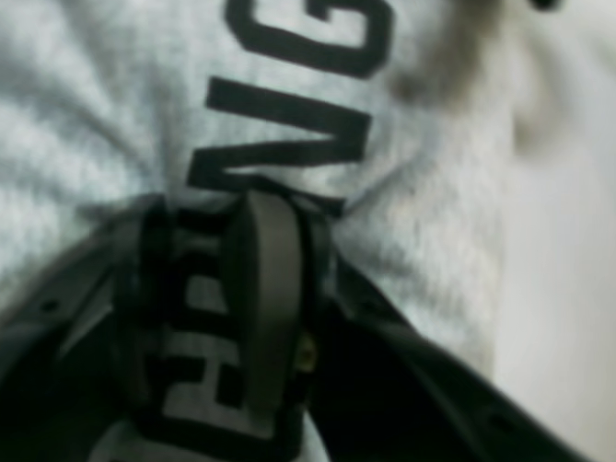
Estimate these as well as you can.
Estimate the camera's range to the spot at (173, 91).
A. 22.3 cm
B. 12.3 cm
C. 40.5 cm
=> B
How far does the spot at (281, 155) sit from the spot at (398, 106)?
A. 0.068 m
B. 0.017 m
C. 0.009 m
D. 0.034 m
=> D
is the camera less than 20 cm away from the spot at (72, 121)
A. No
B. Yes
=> B
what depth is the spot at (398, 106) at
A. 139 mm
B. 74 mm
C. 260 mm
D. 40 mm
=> A
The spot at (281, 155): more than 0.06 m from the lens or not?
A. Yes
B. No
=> A
